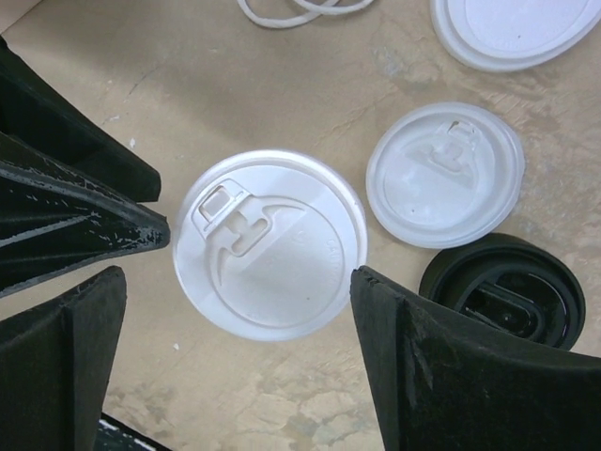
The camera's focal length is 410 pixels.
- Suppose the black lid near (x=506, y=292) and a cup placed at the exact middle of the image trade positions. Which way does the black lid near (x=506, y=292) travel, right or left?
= left
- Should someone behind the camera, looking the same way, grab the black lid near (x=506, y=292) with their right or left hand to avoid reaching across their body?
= right
